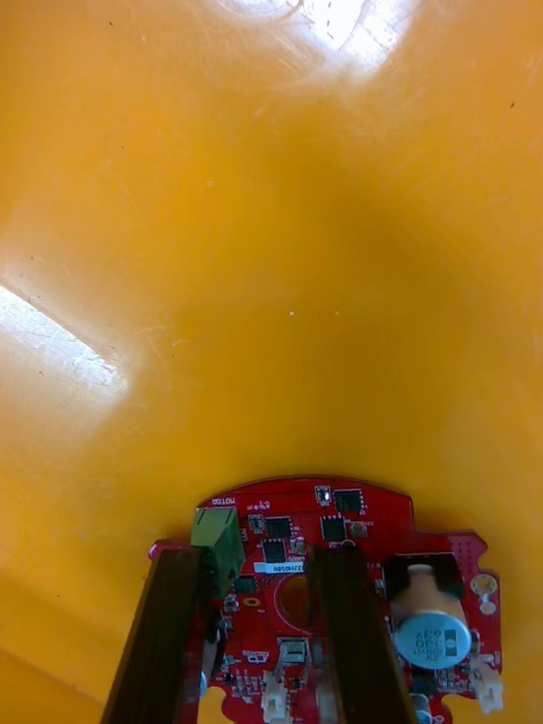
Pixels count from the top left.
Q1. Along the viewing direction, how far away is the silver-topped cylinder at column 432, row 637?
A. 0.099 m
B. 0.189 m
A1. A. 0.099 m

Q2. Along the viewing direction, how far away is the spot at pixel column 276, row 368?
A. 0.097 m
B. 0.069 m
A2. A. 0.097 m

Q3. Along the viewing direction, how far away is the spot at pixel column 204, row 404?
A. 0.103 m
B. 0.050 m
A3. A. 0.103 m

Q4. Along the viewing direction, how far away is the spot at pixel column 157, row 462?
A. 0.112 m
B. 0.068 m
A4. A. 0.112 m

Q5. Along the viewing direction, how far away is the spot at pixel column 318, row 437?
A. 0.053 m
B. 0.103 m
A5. B. 0.103 m

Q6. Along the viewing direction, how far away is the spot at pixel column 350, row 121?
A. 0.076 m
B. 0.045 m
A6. A. 0.076 m

